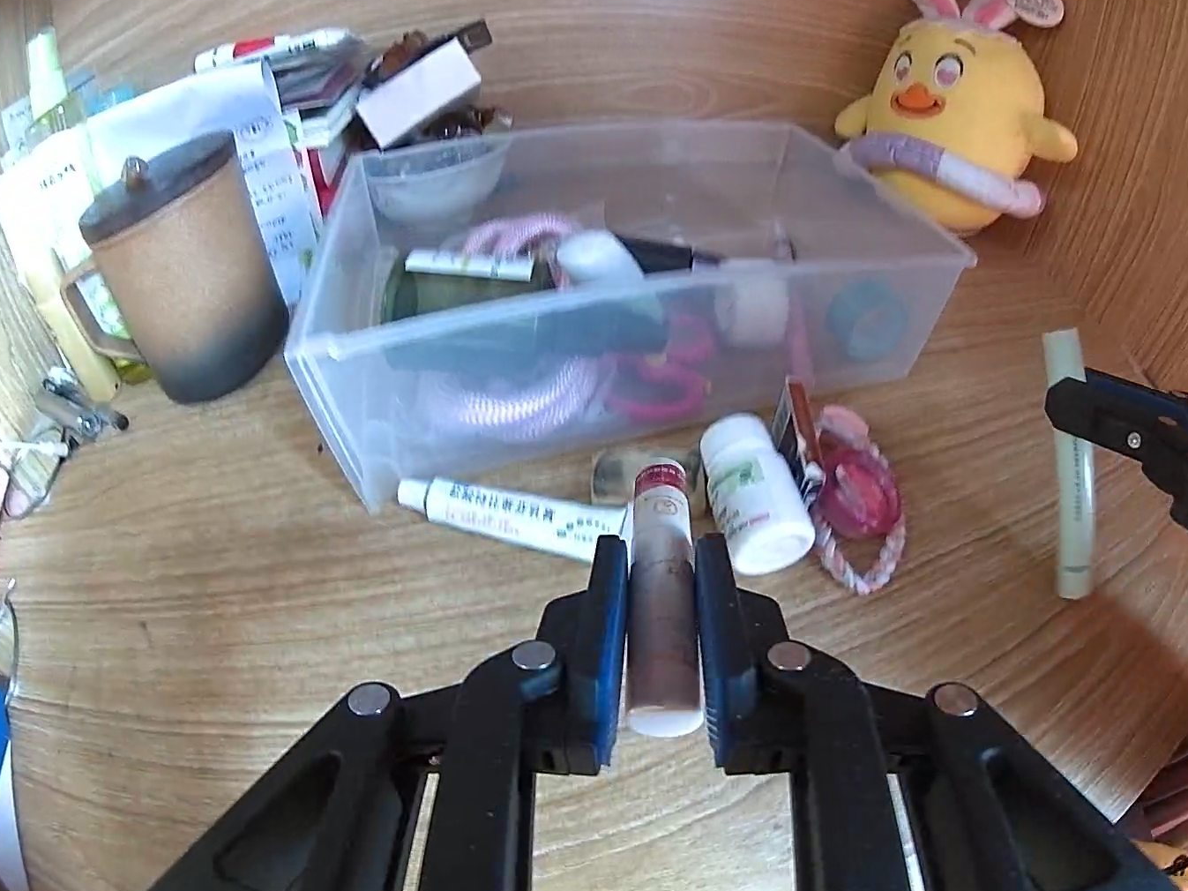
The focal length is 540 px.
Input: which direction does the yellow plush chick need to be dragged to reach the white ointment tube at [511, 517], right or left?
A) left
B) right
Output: A
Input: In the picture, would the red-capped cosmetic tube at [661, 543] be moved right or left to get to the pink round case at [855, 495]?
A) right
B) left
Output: A
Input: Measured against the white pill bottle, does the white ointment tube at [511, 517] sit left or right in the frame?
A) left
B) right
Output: A
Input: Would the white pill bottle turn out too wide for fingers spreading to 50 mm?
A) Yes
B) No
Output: B
